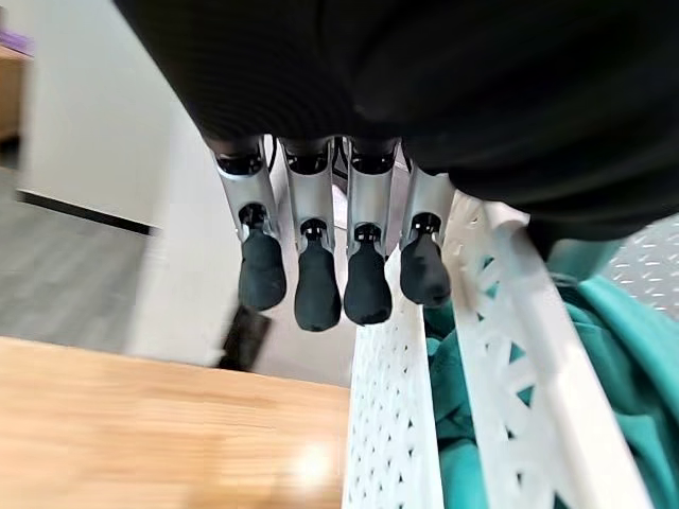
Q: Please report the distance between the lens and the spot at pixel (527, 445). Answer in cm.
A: around 7.0 cm
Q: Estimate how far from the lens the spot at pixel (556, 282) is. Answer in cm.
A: around 9.5 cm
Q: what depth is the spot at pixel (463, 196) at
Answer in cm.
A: around 12.4 cm
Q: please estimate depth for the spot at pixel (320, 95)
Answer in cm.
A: around 6.1 cm
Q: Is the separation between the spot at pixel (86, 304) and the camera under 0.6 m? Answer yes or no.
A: no
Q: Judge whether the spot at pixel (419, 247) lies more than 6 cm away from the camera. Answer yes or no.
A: yes
